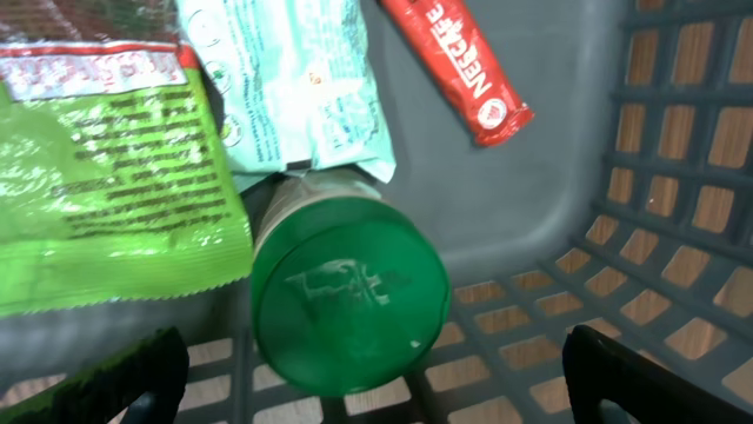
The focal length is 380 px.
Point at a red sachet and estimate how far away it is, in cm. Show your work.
Pixel: (438, 25)
Edges: (434, 77), (486, 41)
Apparent span = √((486 - 434)² + (77 - 41)²) = 63 px
Real span ≈ 2.9 cm
Distance = focal length · real span / apparent span = 380 · 2.9 / 63 = 17.5 cm
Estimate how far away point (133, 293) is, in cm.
12.5
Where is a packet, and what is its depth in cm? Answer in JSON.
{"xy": [280, 48], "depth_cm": 14.0}
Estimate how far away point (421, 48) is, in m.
0.180
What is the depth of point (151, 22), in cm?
12.6
